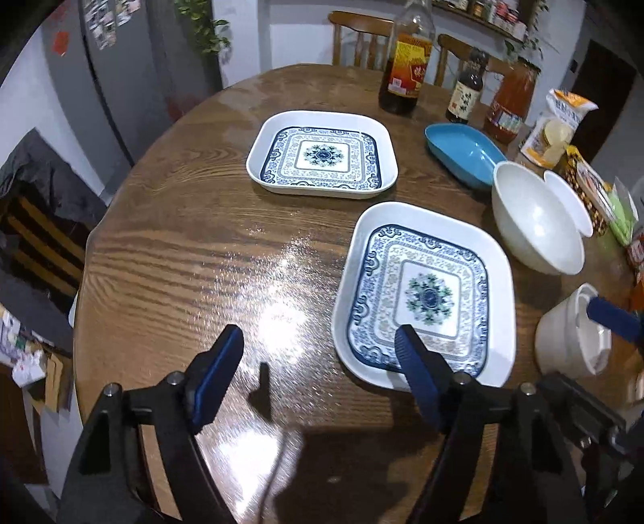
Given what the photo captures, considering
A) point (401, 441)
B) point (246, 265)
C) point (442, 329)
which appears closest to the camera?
point (401, 441)

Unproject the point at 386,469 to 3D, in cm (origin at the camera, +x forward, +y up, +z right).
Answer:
(11.9, -13.8, 4.2)

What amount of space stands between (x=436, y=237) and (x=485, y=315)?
0.08 meters

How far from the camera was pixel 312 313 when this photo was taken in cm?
17.1

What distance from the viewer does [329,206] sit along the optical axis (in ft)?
0.72

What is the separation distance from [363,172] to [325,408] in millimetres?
216

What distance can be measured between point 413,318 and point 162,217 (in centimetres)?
24.7

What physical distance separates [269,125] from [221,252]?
0.17 metres

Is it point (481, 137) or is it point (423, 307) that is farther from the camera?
point (481, 137)

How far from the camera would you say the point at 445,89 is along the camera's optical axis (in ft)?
1.47

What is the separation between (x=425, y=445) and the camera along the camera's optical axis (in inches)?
5.00

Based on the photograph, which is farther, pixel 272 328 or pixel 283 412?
pixel 272 328

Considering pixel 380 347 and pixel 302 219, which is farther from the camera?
pixel 302 219

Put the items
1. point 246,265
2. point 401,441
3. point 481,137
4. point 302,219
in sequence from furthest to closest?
1. point 481,137
2. point 302,219
3. point 246,265
4. point 401,441

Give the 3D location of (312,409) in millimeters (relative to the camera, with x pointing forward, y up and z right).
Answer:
(140, -94, -7)

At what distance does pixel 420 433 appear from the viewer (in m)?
0.13

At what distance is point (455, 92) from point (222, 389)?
1.587ft

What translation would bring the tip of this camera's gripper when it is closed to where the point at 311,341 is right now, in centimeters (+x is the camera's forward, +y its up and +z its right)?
(3.2, -1.8, -0.8)

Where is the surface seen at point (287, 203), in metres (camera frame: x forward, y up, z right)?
(0.219, 0.055, -0.032)

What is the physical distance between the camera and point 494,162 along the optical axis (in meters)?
0.27

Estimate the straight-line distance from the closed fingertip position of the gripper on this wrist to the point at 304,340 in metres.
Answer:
0.04

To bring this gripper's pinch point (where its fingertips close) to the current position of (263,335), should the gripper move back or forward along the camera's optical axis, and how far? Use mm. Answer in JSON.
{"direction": "forward", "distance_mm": 31}

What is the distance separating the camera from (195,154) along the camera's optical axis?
0.26 meters

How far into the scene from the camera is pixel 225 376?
0.284 feet

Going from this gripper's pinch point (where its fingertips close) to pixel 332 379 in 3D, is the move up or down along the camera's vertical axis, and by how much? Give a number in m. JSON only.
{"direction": "down", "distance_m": 0.042}

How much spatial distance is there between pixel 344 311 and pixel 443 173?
0.22 m

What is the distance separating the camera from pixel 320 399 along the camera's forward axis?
0.470 feet
